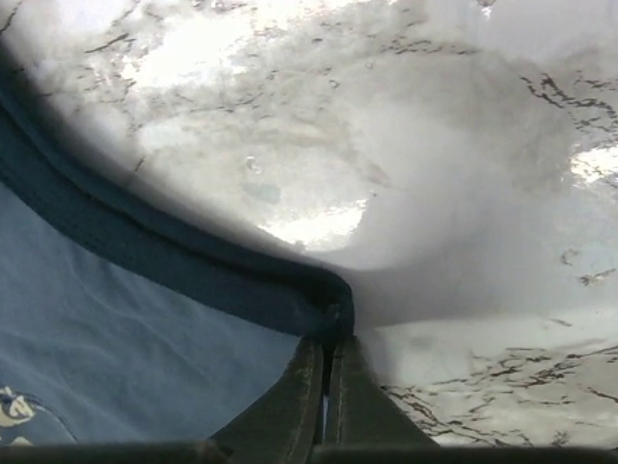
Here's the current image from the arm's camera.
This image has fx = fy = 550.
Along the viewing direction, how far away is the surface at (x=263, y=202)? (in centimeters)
14.5 centimeters
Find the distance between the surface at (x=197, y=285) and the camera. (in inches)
6.3 inches
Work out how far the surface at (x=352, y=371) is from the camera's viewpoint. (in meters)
0.110 meters
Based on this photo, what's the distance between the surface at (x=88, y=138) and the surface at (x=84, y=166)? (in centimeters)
0.9 centimeters
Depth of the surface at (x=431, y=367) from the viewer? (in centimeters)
15.5 centimeters
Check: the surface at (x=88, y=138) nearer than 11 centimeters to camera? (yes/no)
No
